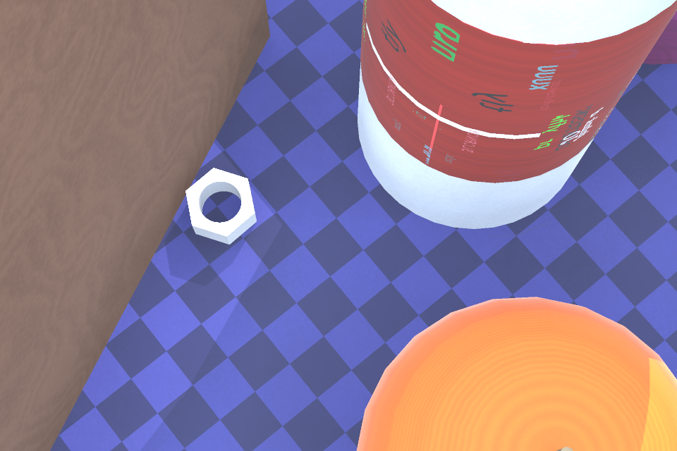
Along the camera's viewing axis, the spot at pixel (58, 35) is 18.3 cm out.
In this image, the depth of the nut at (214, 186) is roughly 29.7 cm.
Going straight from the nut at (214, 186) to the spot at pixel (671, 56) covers 12.4 cm.
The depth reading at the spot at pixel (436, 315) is 29.4 cm.
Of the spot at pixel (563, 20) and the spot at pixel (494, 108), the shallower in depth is the spot at pixel (563, 20).
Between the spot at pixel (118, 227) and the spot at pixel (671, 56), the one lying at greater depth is the spot at pixel (671, 56).
